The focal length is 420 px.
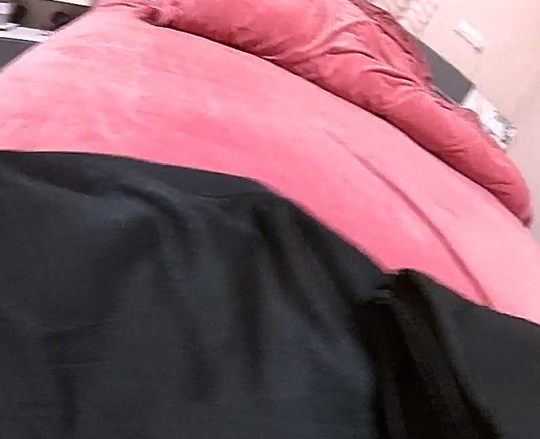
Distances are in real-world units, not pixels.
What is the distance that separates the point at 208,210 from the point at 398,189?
0.42 m

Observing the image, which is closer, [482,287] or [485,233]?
[482,287]

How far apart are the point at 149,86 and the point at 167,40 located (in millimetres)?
407

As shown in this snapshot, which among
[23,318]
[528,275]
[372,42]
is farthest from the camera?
[372,42]

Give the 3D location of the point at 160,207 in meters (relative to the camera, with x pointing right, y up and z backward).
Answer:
(-0.060, 0.008, -0.226)

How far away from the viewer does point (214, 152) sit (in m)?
0.36

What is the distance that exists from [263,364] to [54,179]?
156 millimetres

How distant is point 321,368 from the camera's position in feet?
0.58

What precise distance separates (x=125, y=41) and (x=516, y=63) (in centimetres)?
259.7

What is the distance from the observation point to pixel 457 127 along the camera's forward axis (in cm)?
136.5

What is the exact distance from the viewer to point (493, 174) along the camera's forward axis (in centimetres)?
145.4

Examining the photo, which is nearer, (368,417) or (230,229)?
(368,417)

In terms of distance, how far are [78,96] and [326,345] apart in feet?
1.10

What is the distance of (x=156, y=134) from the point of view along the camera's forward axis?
1.129ft

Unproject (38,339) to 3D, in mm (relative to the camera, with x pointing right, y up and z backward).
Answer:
(-84, -40, -130)

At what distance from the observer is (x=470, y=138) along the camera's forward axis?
1.40 meters

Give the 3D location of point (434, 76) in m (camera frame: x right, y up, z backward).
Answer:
(0.885, 0.834, -2.087)

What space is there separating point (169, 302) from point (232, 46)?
1.03m

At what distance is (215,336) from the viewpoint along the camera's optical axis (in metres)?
0.17

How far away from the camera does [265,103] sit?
0.63 metres

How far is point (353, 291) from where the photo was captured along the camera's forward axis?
0.725ft

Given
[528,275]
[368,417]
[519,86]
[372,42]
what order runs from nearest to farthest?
[368,417] → [528,275] → [372,42] → [519,86]

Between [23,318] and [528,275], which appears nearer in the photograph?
[23,318]
